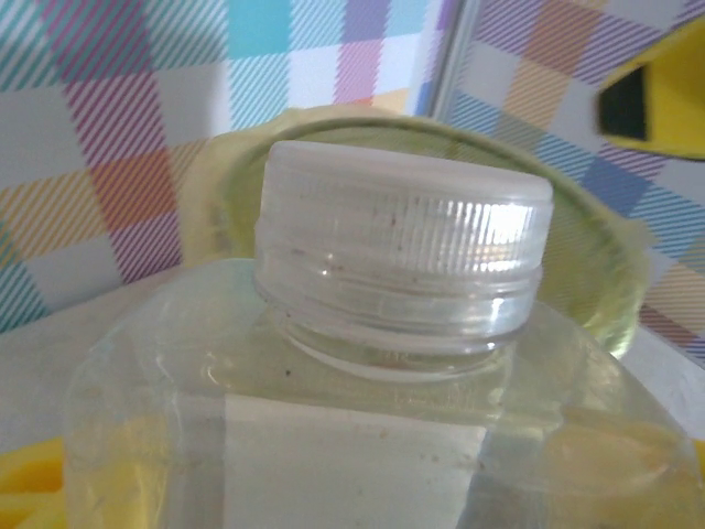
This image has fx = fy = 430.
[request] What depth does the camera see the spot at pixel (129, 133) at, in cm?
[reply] The spot at pixel (129, 133) sits about 46.3 centimetres away.
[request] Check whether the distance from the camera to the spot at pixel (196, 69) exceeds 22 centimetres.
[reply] yes
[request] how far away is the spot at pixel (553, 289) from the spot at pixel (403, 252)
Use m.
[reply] About 0.271 metres.
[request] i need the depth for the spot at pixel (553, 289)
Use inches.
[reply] Estimated at 12.8 inches.
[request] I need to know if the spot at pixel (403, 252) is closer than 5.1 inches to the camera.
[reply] yes
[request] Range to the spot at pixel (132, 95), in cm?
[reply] Roughly 44.2 centimetres.
